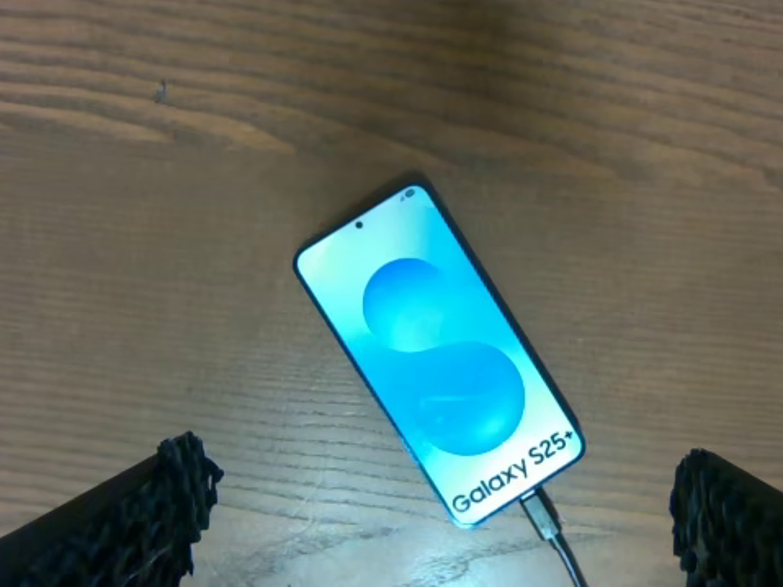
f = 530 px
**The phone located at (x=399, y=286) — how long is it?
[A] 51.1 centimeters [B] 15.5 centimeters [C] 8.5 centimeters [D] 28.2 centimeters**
B

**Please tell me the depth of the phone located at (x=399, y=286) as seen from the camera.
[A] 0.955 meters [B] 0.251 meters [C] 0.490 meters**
B

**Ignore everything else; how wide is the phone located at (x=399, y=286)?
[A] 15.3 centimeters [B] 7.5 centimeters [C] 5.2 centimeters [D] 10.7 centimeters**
B

